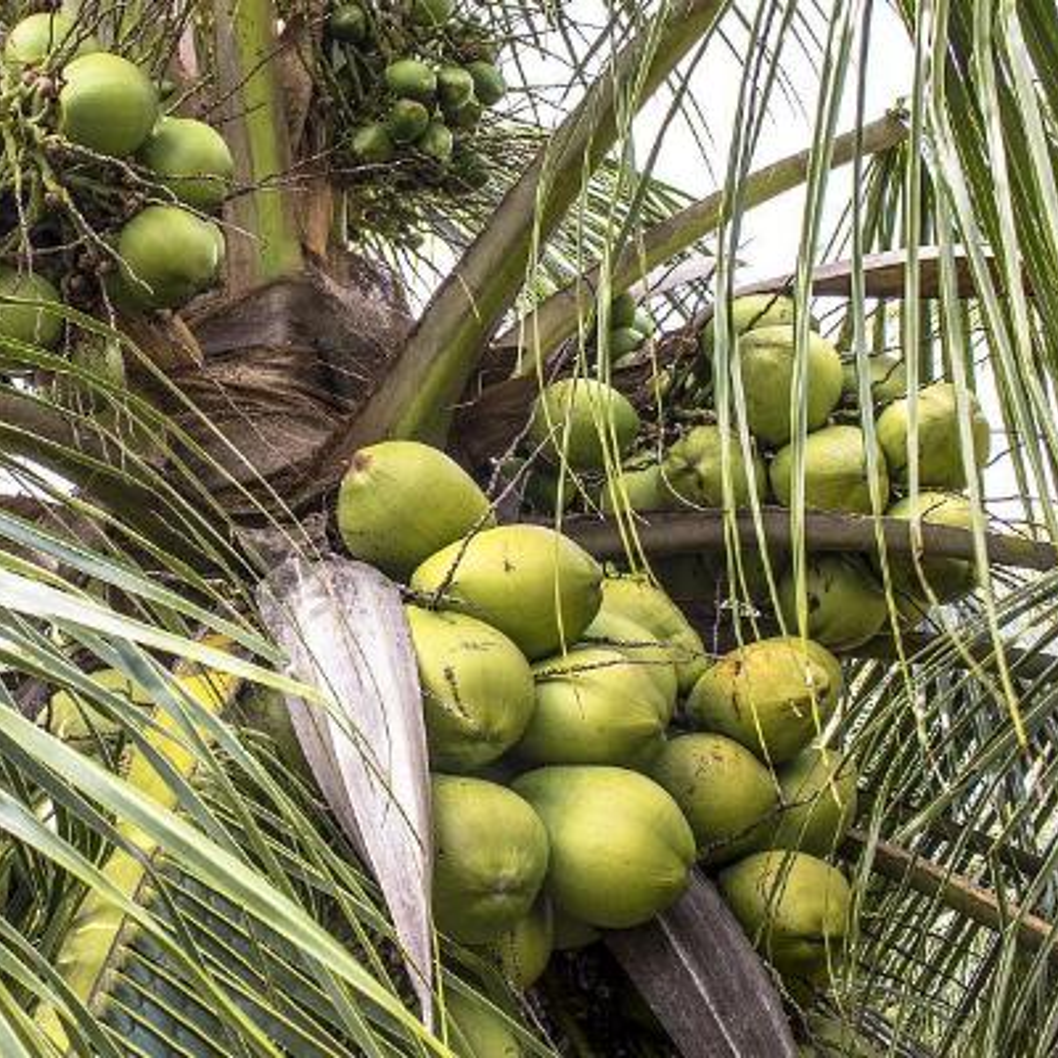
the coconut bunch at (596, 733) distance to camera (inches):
152.5
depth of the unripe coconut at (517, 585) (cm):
390.1
